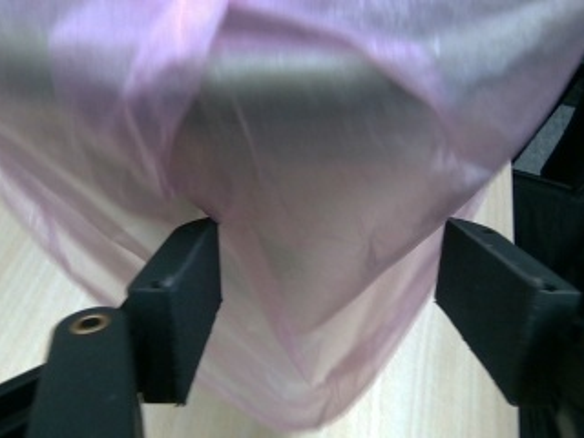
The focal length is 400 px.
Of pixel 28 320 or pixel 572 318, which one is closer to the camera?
pixel 572 318

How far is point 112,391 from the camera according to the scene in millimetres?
50

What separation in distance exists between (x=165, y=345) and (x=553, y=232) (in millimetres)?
444

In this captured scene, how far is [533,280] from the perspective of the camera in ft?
0.225

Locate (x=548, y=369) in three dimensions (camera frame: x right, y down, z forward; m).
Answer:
(0.047, 0.027, 0.071)

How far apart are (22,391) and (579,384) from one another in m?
0.088

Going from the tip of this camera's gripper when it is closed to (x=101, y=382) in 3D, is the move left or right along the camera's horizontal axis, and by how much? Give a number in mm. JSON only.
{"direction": "left", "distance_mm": 36}

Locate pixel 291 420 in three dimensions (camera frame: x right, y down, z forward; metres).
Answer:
(0.000, 0.109, 0.212)

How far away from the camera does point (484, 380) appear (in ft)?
0.753

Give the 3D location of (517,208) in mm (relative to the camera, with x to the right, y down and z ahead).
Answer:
(242, -11, 420)

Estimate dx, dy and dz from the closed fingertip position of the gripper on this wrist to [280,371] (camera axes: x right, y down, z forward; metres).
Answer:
(-0.017, 0.070, 0.089)

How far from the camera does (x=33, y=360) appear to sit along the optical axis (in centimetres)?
22.2

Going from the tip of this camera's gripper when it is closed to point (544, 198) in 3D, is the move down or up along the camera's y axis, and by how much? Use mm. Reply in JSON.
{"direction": "up", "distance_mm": 31}

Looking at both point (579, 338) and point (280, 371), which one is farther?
point (280, 371)

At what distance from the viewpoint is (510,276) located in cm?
7.4

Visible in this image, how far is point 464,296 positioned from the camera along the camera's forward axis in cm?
9.0

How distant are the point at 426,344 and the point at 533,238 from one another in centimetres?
24.1

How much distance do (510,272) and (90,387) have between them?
7.2 centimetres

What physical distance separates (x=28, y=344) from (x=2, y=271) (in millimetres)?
51

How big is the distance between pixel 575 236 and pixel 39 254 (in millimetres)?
466

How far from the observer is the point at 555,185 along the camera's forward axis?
0.537m

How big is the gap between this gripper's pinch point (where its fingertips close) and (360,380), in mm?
141

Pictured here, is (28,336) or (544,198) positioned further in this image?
(544,198)

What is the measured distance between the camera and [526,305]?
69mm

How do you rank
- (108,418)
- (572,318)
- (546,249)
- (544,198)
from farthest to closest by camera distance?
(544,198) → (546,249) → (572,318) → (108,418)

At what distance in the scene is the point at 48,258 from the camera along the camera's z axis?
249 millimetres

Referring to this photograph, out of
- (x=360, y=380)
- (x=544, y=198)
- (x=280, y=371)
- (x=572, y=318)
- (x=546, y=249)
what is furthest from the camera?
(x=544, y=198)
